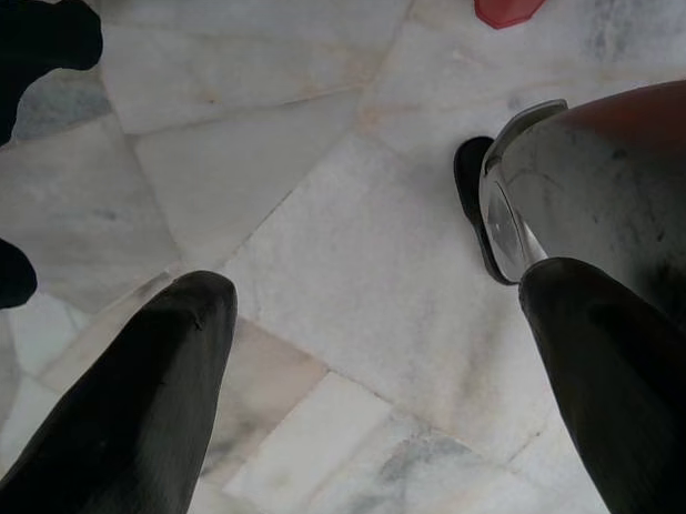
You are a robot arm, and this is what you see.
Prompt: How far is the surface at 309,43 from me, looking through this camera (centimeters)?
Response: About 57.5 cm.

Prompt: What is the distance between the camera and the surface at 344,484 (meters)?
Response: About 0.708 m.

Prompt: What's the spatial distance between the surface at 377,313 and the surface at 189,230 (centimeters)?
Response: About 29.4 cm.

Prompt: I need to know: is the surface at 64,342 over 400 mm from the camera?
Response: Yes.

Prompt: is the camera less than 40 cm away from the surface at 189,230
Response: No.

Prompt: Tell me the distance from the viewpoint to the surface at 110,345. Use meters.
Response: About 0.070 m.

